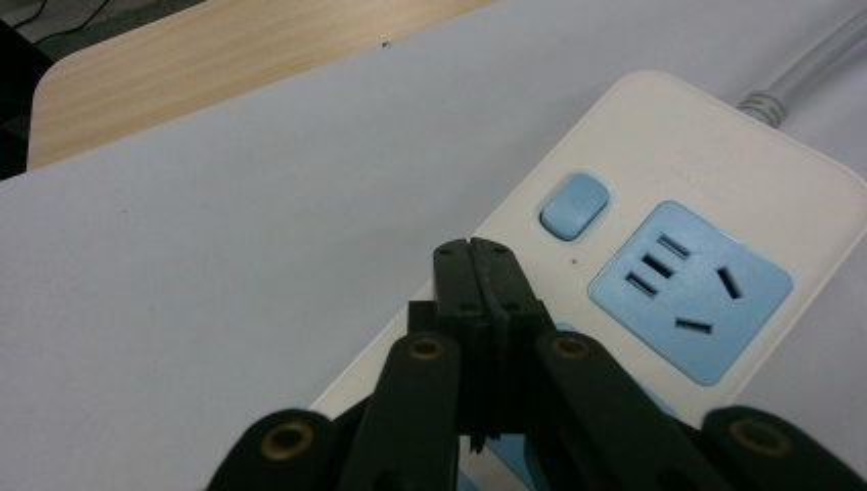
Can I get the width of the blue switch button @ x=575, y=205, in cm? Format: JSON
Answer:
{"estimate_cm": 1.2}
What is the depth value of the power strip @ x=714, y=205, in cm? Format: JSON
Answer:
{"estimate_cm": 11.0}
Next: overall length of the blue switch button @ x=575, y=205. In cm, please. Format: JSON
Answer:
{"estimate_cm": 1.9}
